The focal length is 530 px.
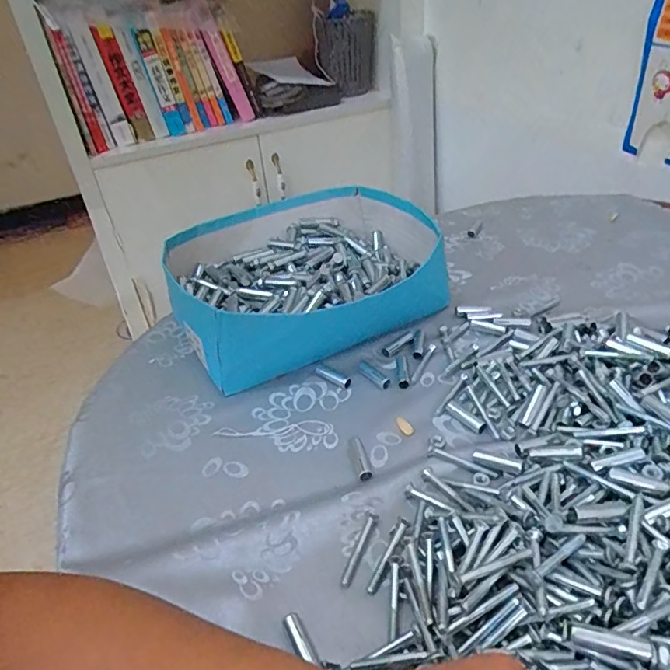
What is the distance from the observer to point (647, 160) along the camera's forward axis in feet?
2.731

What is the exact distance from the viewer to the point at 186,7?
3.393ft

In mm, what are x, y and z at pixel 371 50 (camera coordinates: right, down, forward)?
(88, -691, 1280)

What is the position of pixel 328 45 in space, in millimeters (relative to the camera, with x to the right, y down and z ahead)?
(-16, -695, 1262)

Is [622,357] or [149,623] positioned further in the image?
[622,357]

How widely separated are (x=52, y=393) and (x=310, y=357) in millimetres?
1521

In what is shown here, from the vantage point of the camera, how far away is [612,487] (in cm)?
38.3

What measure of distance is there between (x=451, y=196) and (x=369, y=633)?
1.183 metres

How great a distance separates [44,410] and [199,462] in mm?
1501

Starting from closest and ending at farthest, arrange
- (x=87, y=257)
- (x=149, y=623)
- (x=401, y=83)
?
(x=149, y=623)
(x=401, y=83)
(x=87, y=257)

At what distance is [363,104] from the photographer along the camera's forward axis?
1.277m

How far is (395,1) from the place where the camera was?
119.2 centimetres

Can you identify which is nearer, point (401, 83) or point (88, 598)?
point (88, 598)

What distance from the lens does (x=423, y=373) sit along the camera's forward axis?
522mm

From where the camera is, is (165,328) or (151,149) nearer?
(165,328)

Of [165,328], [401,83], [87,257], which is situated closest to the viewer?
[165,328]

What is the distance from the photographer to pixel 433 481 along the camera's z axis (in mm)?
417

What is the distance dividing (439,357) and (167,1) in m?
0.909

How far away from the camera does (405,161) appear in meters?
1.365

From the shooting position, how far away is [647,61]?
2.501ft

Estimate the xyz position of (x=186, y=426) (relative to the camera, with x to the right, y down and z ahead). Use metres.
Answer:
(-0.139, 0.086, 0.493)

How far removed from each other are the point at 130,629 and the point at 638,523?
1.035 ft

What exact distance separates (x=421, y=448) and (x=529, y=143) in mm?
894
